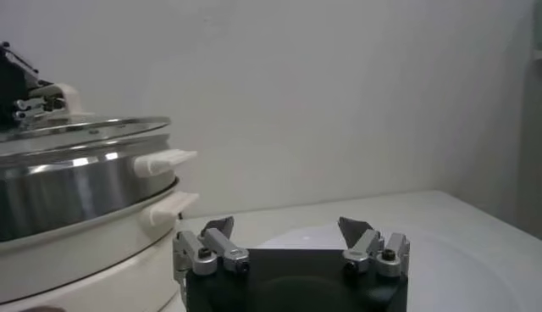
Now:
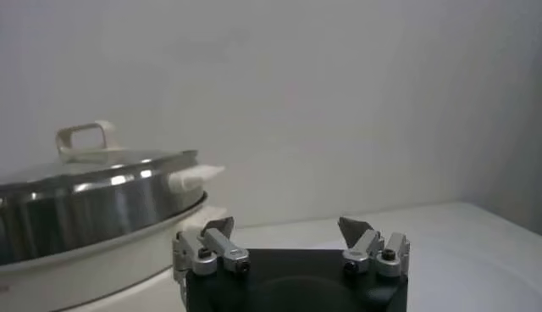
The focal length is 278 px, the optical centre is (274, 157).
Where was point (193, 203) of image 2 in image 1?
[163, 188]
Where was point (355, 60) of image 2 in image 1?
[335, 47]
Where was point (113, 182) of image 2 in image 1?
[75, 164]
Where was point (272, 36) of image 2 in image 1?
[251, 19]
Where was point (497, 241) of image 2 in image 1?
[464, 227]
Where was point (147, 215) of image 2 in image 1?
[113, 200]
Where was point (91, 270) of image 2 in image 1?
[50, 257]
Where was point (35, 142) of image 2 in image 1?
out of view
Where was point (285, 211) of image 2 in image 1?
[263, 198]
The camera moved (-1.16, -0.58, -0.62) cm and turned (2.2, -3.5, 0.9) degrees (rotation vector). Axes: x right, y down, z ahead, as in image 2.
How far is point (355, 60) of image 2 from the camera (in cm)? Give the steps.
In image 1: (335, 47)
Lens distortion: small
Corrected for the turn = (335, 47) rotated by (-2.2, 3.5, -0.9) degrees = (350, 57)
Disparity in x = 350 − 355 = -5 px, too small to triangulate
Depth by eye ≈ 62.2 cm
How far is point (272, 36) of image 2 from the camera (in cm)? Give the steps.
In image 1: (251, 19)
Lens distortion: small
Corrected for the turn = (251, 19) rotated by (-2.2, 3.5, -0.9) degrees = (266, 33)
Disparity in x = 266 − 272 = -6 px, too small to triangulate
Depth by eye ≈ 62.8 cm
